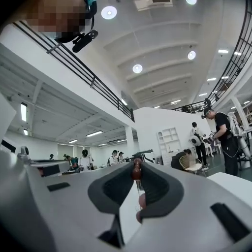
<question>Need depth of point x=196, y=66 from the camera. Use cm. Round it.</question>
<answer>346 cm.</answer>
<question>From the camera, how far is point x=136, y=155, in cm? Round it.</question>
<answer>277 cm.</answer>
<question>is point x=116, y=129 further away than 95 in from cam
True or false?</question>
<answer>True.</answer>
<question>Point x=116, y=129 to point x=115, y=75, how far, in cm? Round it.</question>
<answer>327 cm.</answer>
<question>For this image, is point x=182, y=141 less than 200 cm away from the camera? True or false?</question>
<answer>False.</answer>
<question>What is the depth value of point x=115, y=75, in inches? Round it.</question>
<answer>153 in.</answer>
